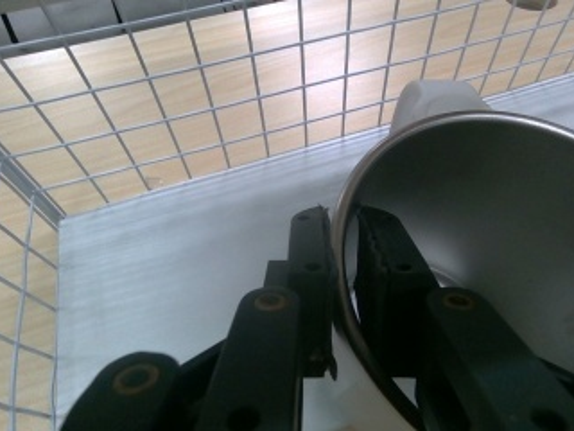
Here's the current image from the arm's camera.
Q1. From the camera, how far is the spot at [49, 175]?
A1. ~10.5 in

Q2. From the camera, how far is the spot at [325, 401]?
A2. ~6.4 in

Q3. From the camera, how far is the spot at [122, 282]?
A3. ~7.9 in

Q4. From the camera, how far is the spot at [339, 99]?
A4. ~11.2 in

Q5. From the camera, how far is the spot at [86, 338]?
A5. ~7.3 in

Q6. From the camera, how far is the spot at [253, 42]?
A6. ~13.3 in

